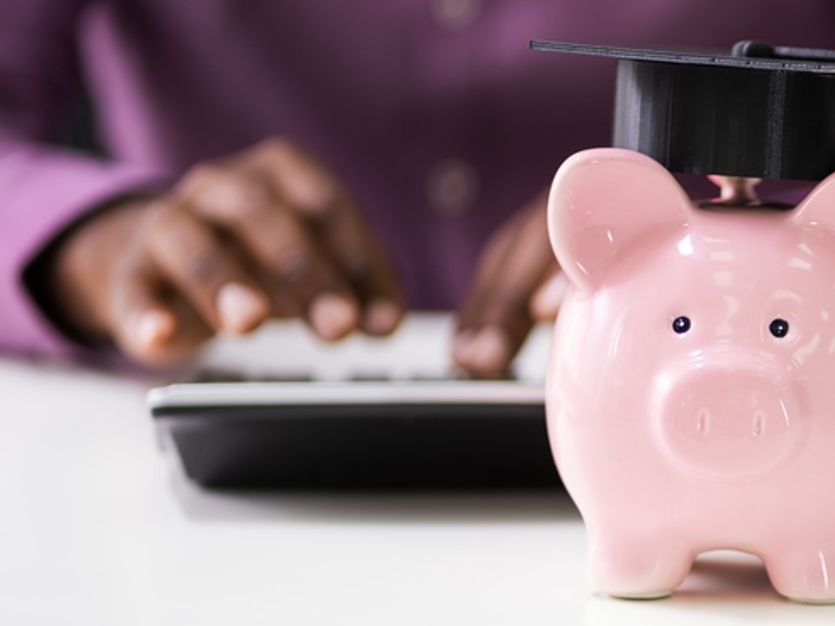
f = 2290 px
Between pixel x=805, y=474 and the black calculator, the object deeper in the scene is the black calculator.
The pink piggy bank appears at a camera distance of 0.621 m.
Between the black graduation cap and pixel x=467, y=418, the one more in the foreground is the black graduation cap.
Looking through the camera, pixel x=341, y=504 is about 0.752 m away.
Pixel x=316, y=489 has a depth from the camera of 0.761 m.
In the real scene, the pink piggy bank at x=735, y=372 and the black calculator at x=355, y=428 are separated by 0.167 m, point to point.
